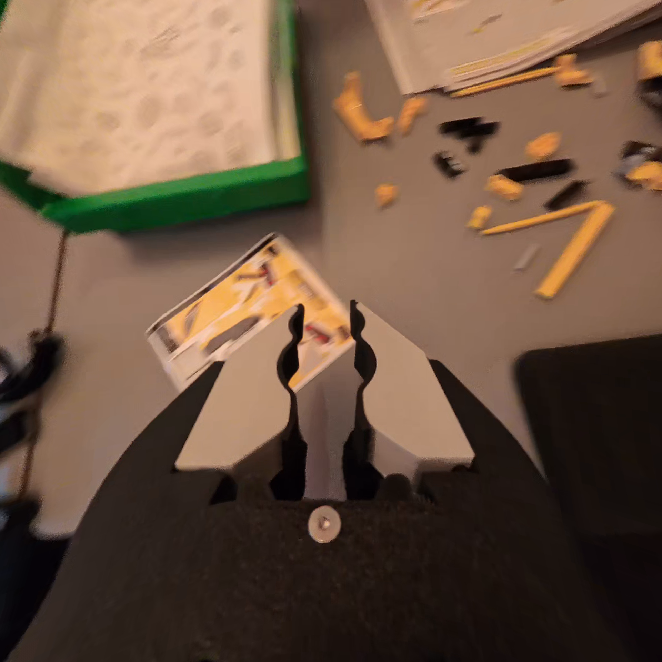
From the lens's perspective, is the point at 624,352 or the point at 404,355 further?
the point at 624,352

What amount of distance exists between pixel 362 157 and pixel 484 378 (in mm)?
210

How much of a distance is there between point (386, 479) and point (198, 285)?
0.22 meters

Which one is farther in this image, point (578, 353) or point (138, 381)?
point (138, 381)

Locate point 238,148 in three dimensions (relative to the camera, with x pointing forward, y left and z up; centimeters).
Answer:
(21.1, 7.0, 13.9)

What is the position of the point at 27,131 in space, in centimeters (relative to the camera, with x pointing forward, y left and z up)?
(19.6, 21.4, 14.1)

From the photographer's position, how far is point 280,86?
0.21 metres

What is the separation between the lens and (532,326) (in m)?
0.19

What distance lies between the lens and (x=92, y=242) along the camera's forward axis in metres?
0.26

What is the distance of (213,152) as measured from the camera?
21.2 cm

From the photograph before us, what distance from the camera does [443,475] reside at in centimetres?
6.1

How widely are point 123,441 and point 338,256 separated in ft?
0.70

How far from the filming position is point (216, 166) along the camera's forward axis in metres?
0.21

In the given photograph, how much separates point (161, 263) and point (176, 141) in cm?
9.6

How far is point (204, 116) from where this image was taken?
0.697ft

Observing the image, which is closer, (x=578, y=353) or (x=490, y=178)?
(x=578, y=353)

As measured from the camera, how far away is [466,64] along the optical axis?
0.834 ft
